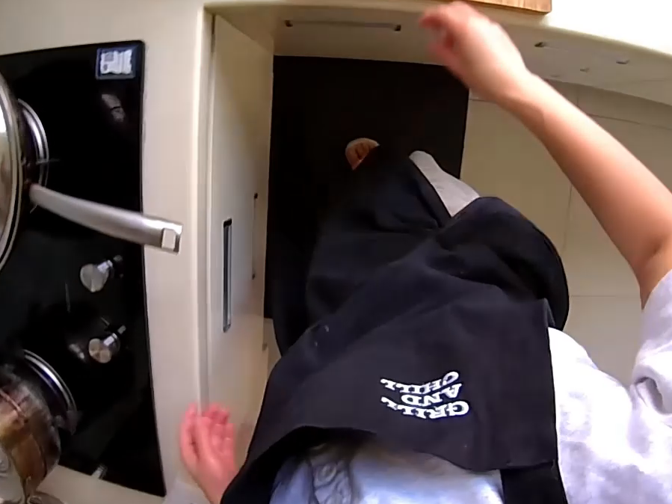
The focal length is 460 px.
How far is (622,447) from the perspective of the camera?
0.143 meters

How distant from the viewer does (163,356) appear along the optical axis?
65.1cm

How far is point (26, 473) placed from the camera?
515mm

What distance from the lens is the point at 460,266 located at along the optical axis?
441 millimetres

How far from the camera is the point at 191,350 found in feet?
2.112

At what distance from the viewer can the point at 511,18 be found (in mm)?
514

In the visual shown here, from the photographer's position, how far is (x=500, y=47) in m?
0.387

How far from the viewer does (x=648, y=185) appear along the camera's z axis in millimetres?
317

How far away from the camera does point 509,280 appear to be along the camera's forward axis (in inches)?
17.15
